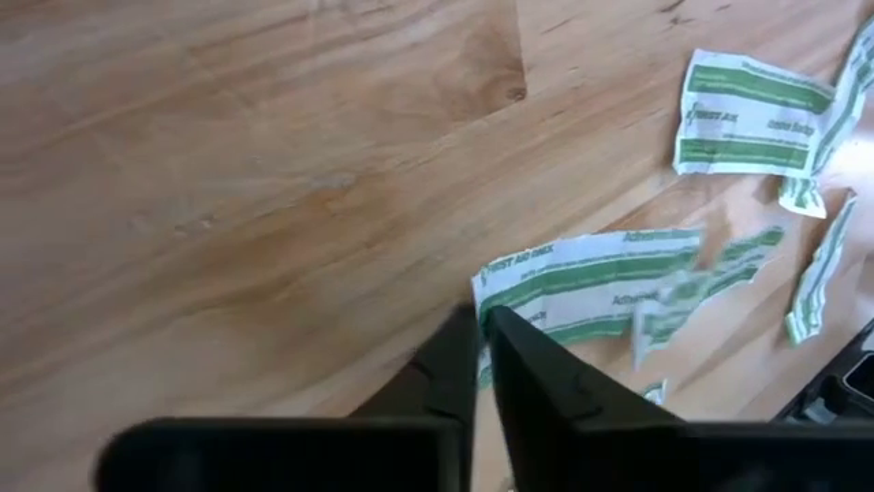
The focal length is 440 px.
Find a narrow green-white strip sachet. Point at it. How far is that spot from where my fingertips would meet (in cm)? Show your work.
Where the fingertips would meet: pixel (481, 326), depth: about 11.0 cm
Narrow green-white strip sachet: pixel (754, 107), depth: about 13.2 cm
Forward = object depth - fingertip depth = 13.2 - 11.0 = 2.2 cm
Right of the fingertips: about 8.5 cm
Down from the fingertips: about -6.2 cm
Total distance = sqrt(forward^2 + right^2 + down^2) = sqrt(2.2^2 + 8.5^2 + (-6.2)^2) = 10.7 cm
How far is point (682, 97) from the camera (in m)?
0.113
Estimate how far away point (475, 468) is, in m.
0.129
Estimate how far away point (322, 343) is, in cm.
8.4
